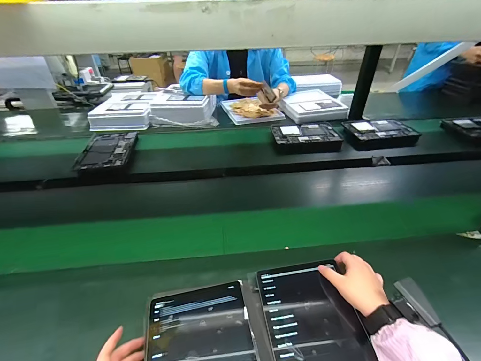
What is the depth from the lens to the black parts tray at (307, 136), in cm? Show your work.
Opposite edges: (274, 140), (342, 137)
Actual size parallel to the image plane ~ 27.9 cm
Size in pixels = sqrt((342 - 274)**2 + (140 - 137)**2) = 68 px
Focal length ~ 240 px
Depth = focal length * actual size / size in pixels = 240 * 27.9 / 68 = 98.5 cm
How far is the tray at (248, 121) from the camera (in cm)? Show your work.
Opposite edges: (221, 104), (285, 119)
Actual size parallel to the image plane ~ 33.7 cm
Size in pixels = sqrt((285 - 221)**2 + (119 - 104)**2) = 66 px
Depth = focal length * actual size / size in pixels = 240 * 33.7 / 66 = 122.5 cm
